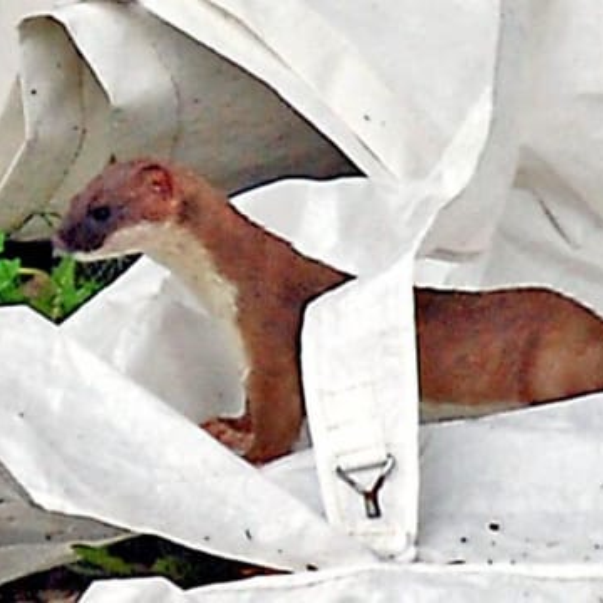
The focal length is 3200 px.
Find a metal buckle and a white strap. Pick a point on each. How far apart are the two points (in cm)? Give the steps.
Metal buckle: pixel (371, 489), depth ≈ 122.8 cm
White strap: pixel (367, 406), depth ≈ 124.4 cm
Difference in the image plane ≈ 3.2 cm
Depth difference = 124.4 - 122.8 = 1.6 cm
Straight-line distance = √(difference in the image plane² + depth difference²) = √(3.2² + 1.6²) = 3.6 cm
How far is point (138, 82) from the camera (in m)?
1.624
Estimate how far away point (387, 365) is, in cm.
125.0
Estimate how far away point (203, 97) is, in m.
1.663
